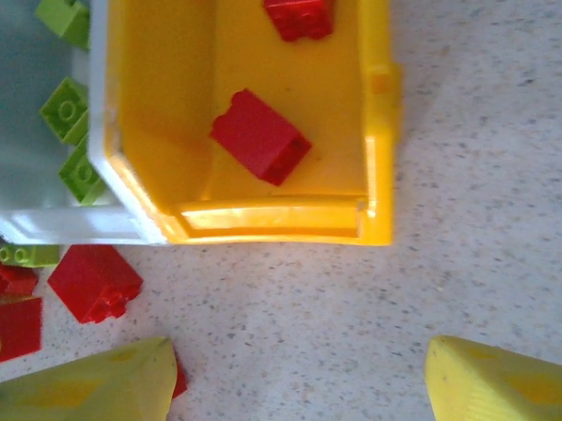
### What lateral correction lines the TCP up with the red lego seen at (256, 134) (cm)? Tell me briefly.
Maybe 2.1 cm left.

### What lateral correction lines the TCP up with the yellow bin seen at (186, 48) (cm)? Tell me briefly.
Maybe 6.2 cm left.

### What lateral correction lines the TCP up with the green lego seen at (61, 12) (cm)? Tell me briefly.
Maybe 15.1 cm left.

